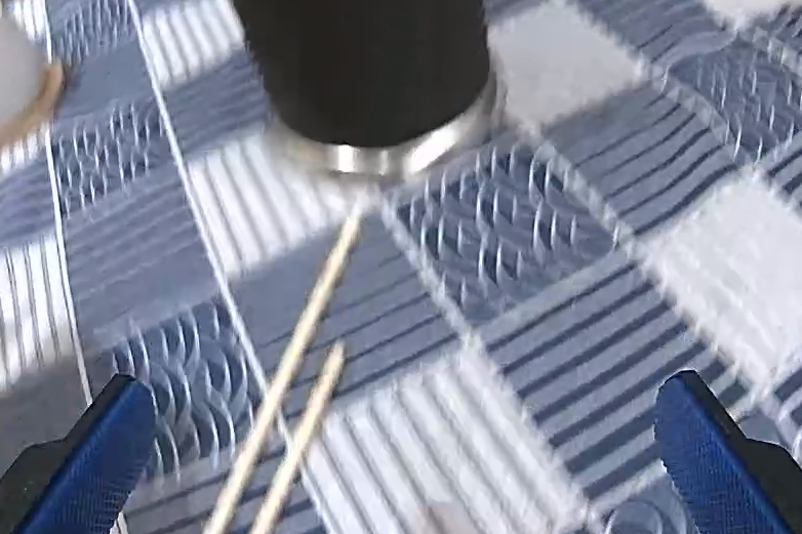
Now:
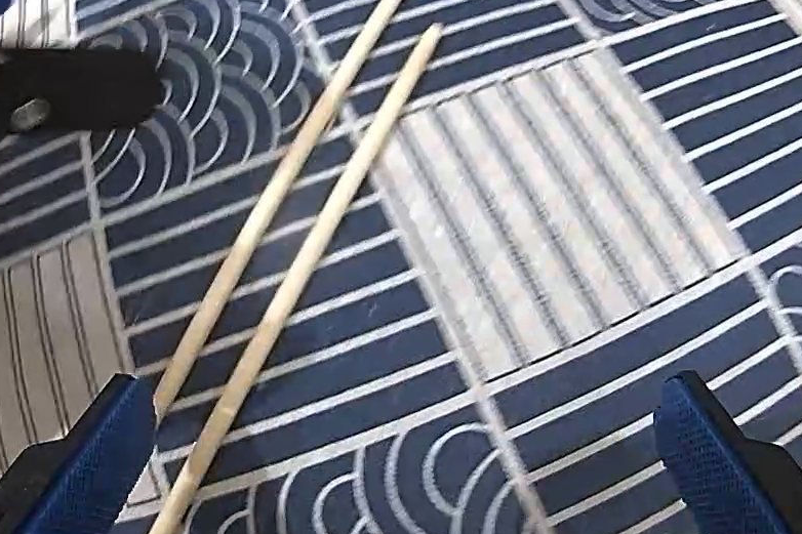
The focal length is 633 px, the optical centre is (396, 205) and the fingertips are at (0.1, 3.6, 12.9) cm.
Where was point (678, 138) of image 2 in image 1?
[535, 420]
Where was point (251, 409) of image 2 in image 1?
out of view
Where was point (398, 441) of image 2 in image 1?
out of view
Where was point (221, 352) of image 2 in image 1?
out of view
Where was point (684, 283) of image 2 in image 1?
out of view
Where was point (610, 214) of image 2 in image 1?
[475, 490]
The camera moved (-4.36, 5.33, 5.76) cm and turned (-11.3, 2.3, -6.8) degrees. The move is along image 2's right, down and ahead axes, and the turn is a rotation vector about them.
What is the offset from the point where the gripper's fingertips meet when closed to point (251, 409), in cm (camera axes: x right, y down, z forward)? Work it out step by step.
Same point in image 1: out of view, so can't triangulate
Estimated depth ≈ 13.2 cm
Right of the camera ≈ -3.2 cm
Down from the camera ≈ 4.5 cm
From the fingertips = (right, down, depth) - fingertips = (-3.2, 4.5, 13.2) - (0.1, 3.6, 12.9) = (-3.3, 0.9, 0.3) cm
Between the fingers? maybe
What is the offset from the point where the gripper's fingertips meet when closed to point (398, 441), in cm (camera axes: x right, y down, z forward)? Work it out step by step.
Same point in image 1: out of view, so can't triangulate
Estimated depth ≈ 12.8 cm
Right of the camera ≈ 0.1 cm
Down from the camera ≈ 5.0 cm
From the fingertips = (right, down, depth) - fingertips = (0.1, 5.0, 12.8) - (0.1, 3.6, 12.9) = (0.0, 1.4, -0.1) cm
Between the fingers? maybe
